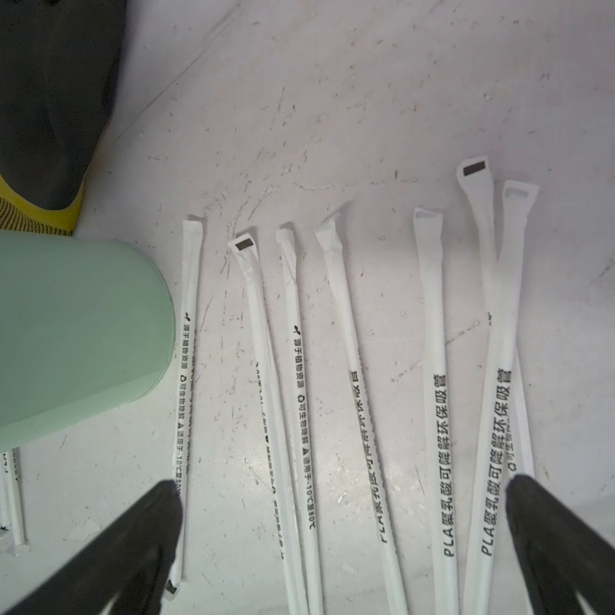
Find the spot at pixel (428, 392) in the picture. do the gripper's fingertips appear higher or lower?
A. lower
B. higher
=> A
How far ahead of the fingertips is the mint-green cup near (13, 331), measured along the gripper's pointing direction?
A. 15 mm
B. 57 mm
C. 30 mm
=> B
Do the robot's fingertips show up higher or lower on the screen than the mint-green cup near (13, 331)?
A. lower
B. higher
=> A
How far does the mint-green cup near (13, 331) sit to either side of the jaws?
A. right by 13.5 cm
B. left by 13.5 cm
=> B
